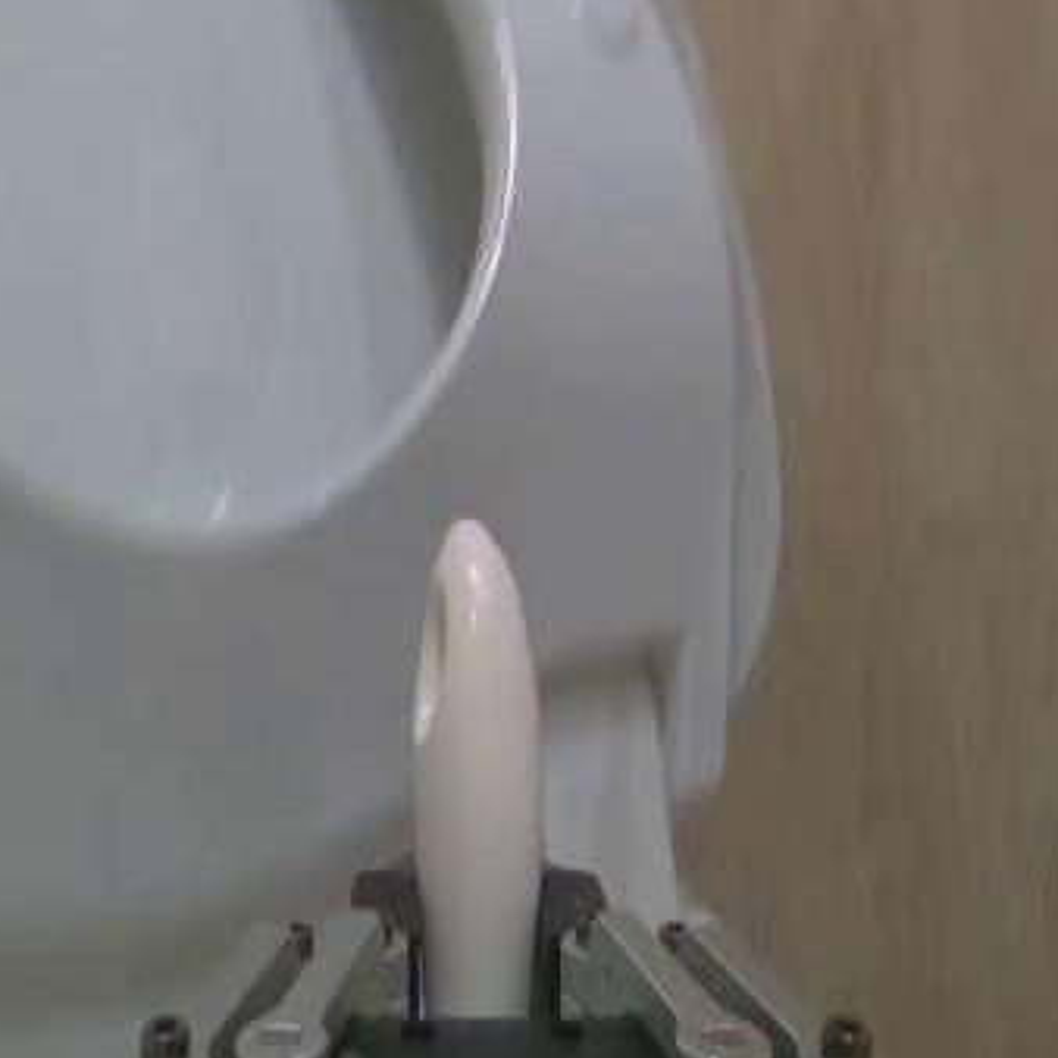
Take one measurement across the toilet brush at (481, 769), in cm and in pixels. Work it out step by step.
Actual span ≈ 2.3 cm
Opposite edges: (413, 771), (538, 768)
Apparent span = √((538 - 413)² + (771 - 768)²) = 125 px
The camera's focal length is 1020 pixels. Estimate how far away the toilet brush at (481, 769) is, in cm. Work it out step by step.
Distance from the camera = focal length × actual span / apparent span = 1020 × 2.3 / 125 = 18.8 cm
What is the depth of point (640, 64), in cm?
31.5
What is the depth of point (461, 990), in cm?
17.7
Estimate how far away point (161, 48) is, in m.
0.318
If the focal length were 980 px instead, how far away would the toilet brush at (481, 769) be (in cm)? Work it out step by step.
Distance from the camera = focal length × actual span / apparent span = 980 × 2.3 / 125 = 18.0 cm
